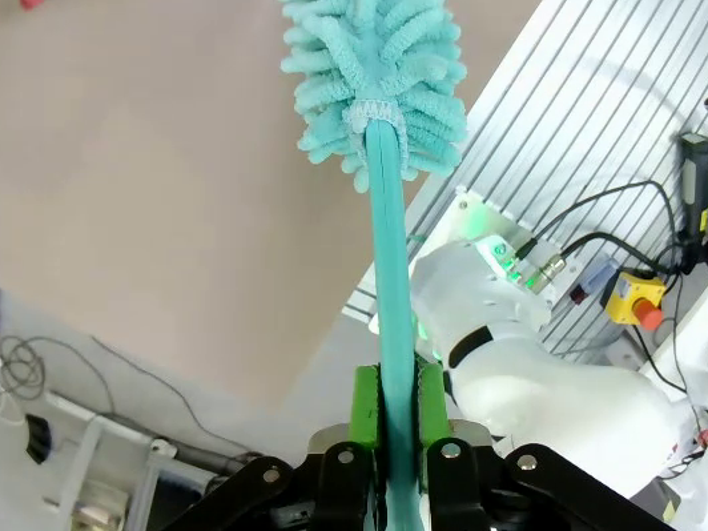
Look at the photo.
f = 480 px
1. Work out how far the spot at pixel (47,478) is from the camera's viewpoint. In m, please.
1.9
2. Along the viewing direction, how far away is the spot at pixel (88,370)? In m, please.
1.6
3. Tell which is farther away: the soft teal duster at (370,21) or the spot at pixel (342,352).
spot at pixel (342,352)
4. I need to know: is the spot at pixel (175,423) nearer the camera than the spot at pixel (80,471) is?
No
